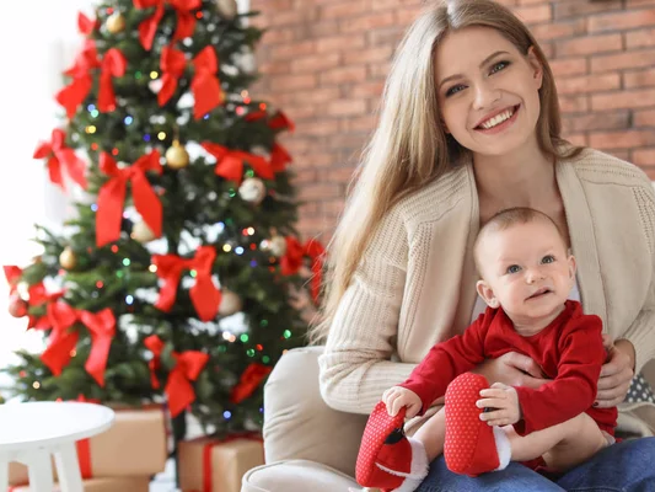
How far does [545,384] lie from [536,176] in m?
0.59

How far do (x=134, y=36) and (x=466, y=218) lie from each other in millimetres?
1506

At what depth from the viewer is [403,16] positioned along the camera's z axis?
4.25 metres

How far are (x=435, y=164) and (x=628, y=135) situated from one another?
214 cm

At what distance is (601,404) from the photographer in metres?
1.54

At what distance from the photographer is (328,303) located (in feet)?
6.30

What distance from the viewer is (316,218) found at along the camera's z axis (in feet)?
15.2

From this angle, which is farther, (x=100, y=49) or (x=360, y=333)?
(x=100, y=49)

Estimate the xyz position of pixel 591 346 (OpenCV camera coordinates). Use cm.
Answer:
(43, 16, 145)

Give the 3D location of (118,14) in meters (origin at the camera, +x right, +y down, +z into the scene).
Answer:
(-0.66, -0.73, 2.84)

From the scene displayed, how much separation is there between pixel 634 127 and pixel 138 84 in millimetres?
2065

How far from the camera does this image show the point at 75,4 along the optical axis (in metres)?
3.61

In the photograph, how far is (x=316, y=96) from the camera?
4.58 metres

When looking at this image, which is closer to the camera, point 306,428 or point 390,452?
point 390,452

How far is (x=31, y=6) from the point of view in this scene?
11.4 ft

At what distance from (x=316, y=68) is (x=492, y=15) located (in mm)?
2875

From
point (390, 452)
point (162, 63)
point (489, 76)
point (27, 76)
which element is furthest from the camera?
point (27, 76)

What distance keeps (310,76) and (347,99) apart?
0.25 m

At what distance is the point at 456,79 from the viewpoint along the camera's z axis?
1.75m

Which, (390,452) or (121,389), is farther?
(121,389)

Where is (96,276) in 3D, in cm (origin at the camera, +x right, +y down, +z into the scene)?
(-70, 9, 274)

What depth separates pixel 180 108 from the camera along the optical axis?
290cm

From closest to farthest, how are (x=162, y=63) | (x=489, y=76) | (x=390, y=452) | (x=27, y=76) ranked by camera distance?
(x=390, y=452) → (x=489, y=76) → (x=162, y=63) → (x=27, y=76)
